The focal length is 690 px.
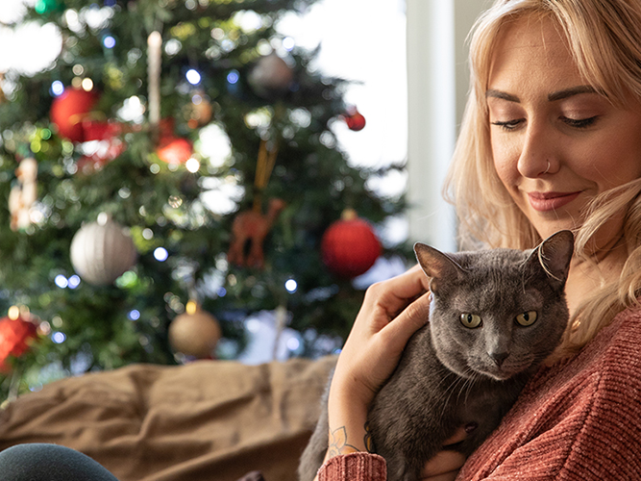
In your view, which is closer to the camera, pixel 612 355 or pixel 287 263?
pixel 612 355

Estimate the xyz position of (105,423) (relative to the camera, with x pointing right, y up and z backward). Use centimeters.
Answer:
(-49, -42, -159)

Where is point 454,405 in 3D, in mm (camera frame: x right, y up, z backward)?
(180, -222, -933)

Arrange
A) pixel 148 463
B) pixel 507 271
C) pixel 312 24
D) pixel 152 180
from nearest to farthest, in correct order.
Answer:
pixel 507 271 → pixel 148 463 → pixel 152 180 → pixel 312 24

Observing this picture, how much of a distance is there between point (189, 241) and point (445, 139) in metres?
1.42

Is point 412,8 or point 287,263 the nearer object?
point 287,263

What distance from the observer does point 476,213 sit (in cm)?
124

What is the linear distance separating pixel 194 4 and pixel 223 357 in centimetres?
135

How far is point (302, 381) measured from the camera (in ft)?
5.71

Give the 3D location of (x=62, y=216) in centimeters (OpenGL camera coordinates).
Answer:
(-92, 8, -250)

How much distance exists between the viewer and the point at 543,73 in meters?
0.90

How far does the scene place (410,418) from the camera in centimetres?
92

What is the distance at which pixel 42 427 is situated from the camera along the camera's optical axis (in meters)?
1.59

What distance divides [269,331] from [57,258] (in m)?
1.13

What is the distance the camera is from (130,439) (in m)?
1.55

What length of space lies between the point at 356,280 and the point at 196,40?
1.13 meters

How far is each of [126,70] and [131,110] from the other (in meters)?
0.21

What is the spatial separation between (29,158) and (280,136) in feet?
2.92

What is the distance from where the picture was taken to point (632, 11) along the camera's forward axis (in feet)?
2.85

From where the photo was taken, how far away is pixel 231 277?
2.58 m

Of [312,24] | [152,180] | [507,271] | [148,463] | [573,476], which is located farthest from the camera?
[312,24]

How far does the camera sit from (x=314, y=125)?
2.59 metres

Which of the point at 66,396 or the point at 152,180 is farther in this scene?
the point at 152,180
